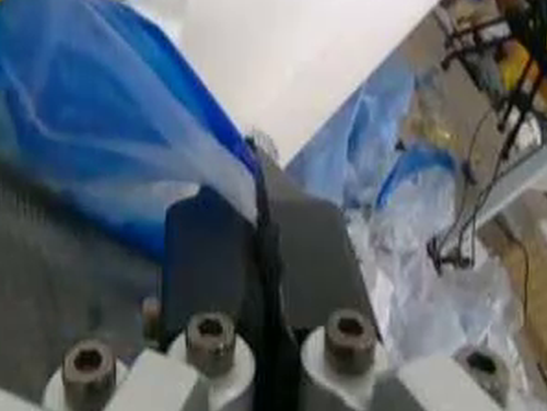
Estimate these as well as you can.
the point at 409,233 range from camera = 1066 mm
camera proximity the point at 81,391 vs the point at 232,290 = The point at 81,391
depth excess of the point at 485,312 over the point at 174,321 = 1055 mm
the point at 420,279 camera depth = 1116 mm
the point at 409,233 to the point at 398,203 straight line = 42 mm
